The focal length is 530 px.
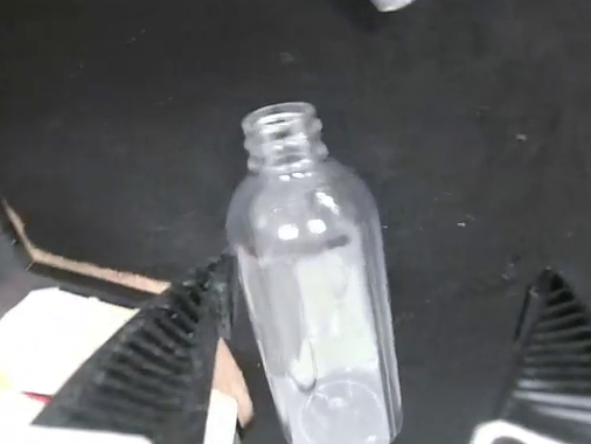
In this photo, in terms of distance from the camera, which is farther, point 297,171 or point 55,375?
point 55,375

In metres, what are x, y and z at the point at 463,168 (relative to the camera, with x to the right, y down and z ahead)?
(0.051, -0.016, 0.160)

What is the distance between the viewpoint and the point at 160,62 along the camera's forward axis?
14.4 cm

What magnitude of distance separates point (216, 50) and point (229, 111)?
0.02 metres

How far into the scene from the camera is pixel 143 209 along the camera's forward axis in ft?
0.54

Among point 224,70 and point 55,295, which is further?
point 55,295

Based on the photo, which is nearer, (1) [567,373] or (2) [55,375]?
(1) [567,373]

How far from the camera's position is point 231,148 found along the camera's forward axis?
15.6 centimetres

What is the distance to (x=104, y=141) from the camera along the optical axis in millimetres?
154

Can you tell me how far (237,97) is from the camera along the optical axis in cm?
14.9

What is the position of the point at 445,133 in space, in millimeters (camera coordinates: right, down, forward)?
(44, -26, 155)

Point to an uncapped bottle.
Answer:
(313, 303)

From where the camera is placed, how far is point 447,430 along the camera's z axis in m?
0.21

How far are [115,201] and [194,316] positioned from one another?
0.229 ft

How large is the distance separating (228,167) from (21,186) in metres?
0.06

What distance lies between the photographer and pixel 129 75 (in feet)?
0.48

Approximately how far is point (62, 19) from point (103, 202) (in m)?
0.05

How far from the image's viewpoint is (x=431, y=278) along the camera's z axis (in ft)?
0.58
